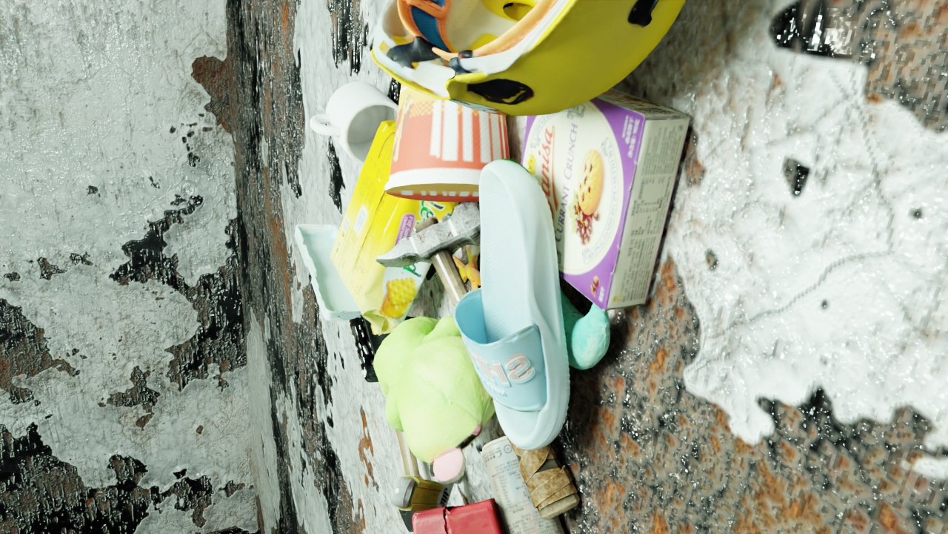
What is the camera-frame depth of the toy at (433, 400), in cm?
75.1
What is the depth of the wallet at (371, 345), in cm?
88.2
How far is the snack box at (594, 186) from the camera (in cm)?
52.2
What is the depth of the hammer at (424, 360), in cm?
66.7
